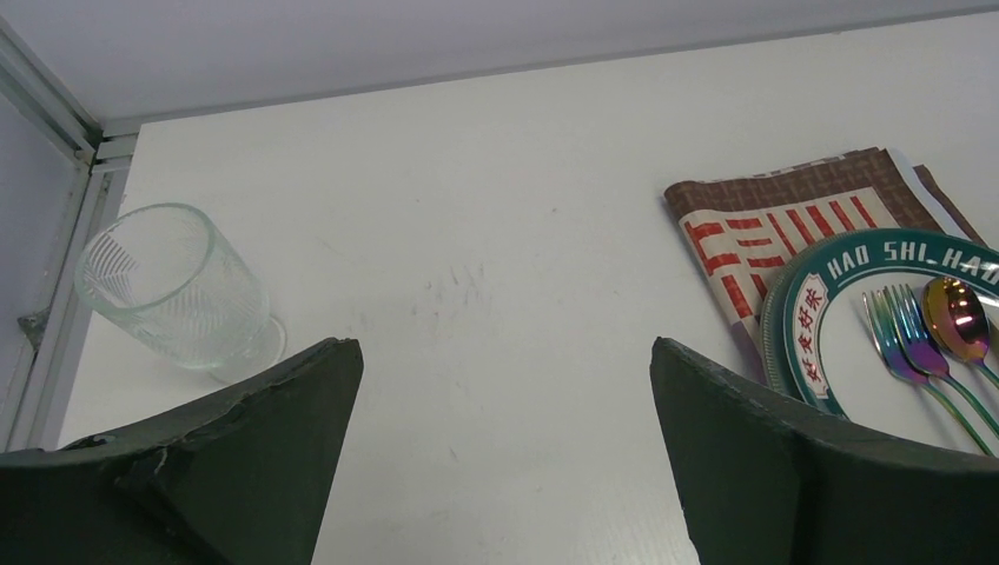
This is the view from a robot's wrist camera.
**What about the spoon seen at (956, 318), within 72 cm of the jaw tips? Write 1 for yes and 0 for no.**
1

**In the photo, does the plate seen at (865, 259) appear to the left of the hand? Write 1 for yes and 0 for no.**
0

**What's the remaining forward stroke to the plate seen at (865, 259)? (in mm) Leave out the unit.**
152

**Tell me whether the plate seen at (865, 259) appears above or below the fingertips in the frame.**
above

